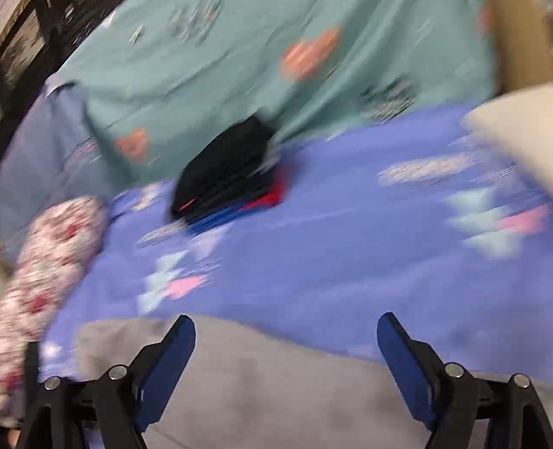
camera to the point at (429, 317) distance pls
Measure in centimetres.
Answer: 24.0 centimetres
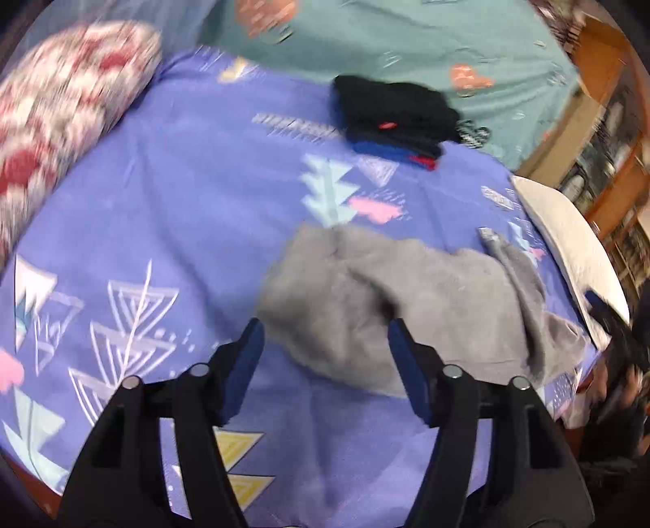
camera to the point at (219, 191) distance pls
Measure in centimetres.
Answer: 28.5 centimetres
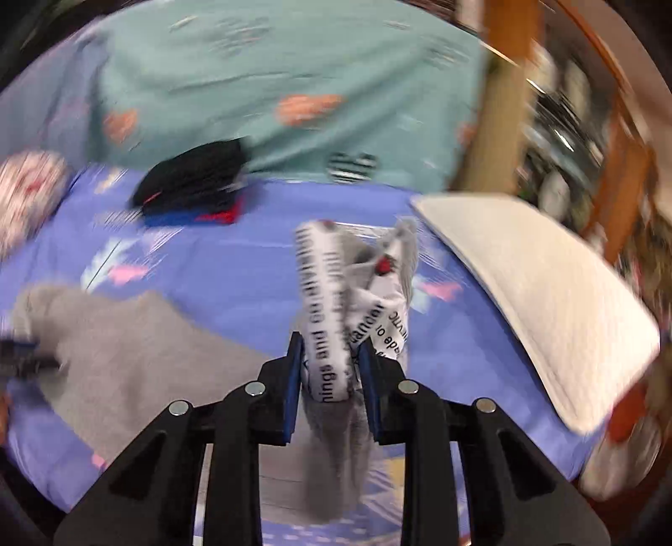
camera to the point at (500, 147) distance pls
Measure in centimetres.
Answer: 68.1 centimetres
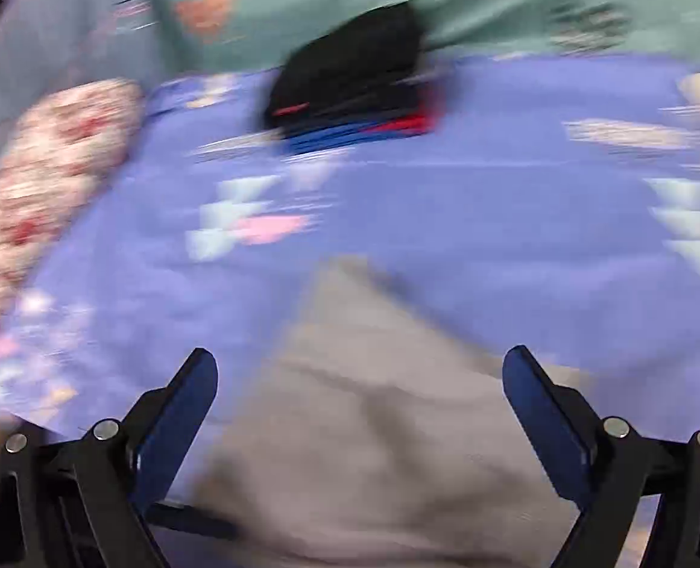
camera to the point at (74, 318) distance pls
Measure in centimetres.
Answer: 44.7 centimetres
